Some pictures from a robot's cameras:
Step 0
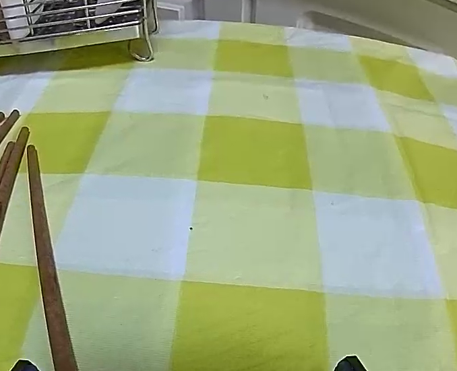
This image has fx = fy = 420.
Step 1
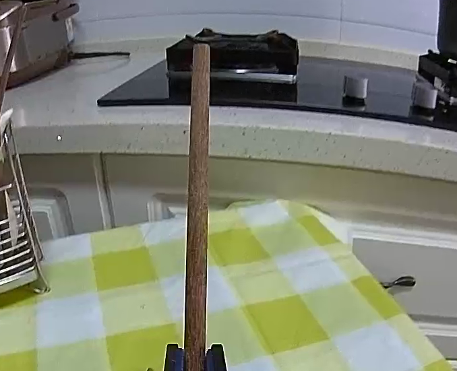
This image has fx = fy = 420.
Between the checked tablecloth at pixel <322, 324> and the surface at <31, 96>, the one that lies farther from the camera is the surface at <31, 96>.
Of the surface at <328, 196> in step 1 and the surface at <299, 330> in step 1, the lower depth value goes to the surface at <299, 330> in step 1.
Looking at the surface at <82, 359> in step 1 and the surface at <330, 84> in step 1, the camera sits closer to the surface at <82, 359> in step 1.
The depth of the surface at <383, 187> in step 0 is 21 cm.
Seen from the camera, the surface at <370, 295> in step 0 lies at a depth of 16 cm.
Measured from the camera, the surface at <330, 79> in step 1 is 68 cm away.
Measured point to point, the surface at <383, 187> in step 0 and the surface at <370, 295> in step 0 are 7 cm apart.
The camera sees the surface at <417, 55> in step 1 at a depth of 94 cm.
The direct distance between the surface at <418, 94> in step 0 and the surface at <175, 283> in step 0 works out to 24 cm.
